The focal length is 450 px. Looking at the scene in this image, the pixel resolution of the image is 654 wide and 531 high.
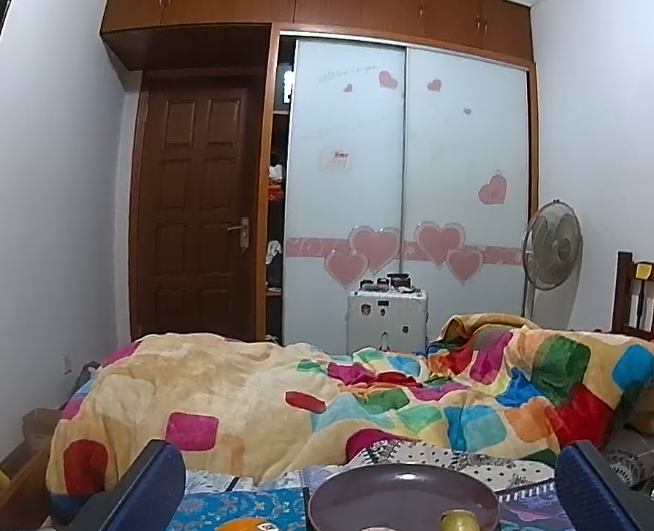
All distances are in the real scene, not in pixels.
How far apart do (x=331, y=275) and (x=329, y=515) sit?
6.345 ft

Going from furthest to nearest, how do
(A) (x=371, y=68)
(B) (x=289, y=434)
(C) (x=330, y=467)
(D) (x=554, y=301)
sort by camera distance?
(A) (x=371, y=68) > (D) (x=554, y=301) > (B) (x=289, y=434) > (C) (x=330, y=467)

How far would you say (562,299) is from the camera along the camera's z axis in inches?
82.38

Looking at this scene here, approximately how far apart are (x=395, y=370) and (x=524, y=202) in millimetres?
1654

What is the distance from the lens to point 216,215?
2.832 meters

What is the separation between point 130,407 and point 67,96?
1837 mm

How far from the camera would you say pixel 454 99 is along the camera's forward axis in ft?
7.731

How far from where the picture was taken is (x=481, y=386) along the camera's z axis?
1046 mm

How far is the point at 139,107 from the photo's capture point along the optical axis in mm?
2758

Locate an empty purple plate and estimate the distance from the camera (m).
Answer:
(403, 501), 0.435 m

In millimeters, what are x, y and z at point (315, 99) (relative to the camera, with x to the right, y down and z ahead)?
(-76, -893, 2306)

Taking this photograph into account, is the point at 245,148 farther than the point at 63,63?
Yes

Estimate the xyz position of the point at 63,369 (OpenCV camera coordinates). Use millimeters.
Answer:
(-1334, 478, 1934)

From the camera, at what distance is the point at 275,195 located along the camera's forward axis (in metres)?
2.347

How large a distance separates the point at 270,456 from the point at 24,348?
1.492 meters

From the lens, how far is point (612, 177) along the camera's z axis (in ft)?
5.717

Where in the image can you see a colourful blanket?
[370, 401]

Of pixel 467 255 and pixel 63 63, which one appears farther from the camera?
pixel 467 255

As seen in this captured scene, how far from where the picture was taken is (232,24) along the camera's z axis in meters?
2.189
